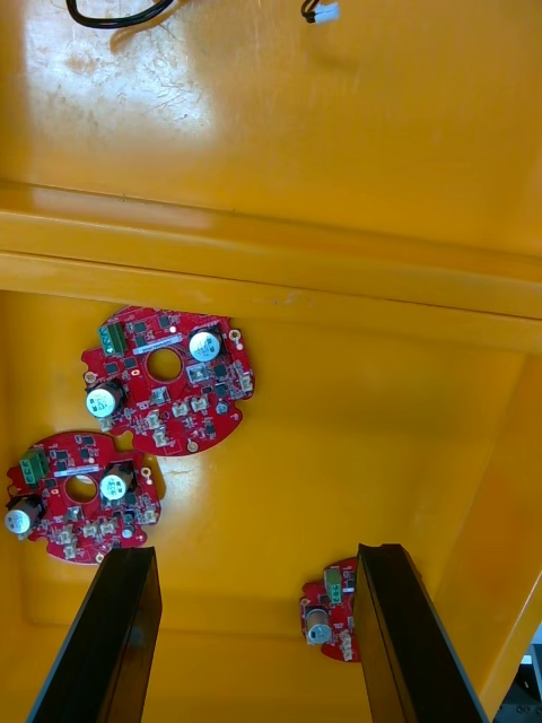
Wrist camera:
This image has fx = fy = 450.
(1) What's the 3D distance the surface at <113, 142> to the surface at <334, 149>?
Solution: 10.7 centimetres
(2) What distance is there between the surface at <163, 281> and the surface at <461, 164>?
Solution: 16.1 centimetres
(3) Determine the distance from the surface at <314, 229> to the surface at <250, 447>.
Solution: 13.5 centimetres
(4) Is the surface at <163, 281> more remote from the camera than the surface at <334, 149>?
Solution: no
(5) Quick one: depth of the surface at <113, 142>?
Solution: 21.2 centimetres
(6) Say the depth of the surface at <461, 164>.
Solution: 22.0 centimetres
